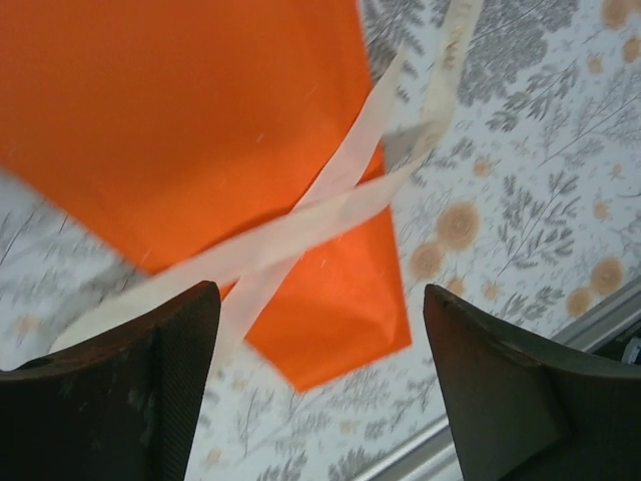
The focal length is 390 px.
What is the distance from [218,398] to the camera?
0.292 metres

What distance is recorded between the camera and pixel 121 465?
0.078 metres

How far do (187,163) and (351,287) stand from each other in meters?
0.135

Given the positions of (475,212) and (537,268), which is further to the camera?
(537,268)

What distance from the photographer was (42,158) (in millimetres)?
222

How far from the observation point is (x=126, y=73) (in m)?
0.220

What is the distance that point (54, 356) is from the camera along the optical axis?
81 millimetres

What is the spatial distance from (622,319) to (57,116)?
1.680 feet

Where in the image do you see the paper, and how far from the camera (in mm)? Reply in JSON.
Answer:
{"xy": [200, 120], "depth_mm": 231}

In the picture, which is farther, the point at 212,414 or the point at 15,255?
the point at 212,414

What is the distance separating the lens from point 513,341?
0.088 metres

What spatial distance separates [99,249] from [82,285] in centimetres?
2.6

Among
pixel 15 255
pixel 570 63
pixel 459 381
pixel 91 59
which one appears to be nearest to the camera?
pixel 459 381

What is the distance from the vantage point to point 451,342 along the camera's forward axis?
4.51 inches

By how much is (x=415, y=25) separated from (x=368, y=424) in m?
0.322

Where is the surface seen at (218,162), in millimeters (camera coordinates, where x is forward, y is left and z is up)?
(239, 60, 48)

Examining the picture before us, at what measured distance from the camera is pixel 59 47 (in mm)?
213

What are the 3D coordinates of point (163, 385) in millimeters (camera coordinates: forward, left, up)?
(98, 38, -36)
